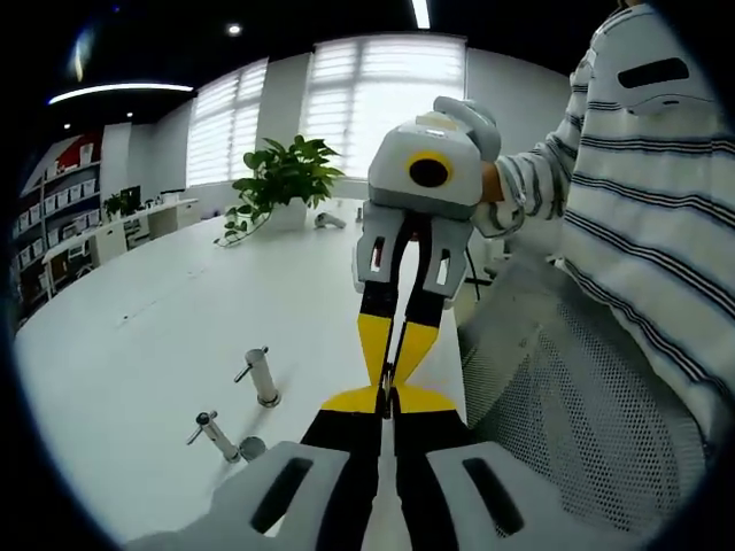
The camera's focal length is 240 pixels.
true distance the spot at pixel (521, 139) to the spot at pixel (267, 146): 2.8 metres
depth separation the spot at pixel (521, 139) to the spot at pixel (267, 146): 0.6 metres
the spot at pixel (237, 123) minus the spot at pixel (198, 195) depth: -0.4 metres
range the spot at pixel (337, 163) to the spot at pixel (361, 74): 1.1 metres
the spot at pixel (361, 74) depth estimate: 1.9 metres
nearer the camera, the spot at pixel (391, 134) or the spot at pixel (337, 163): the spot at pixel (391, 134)
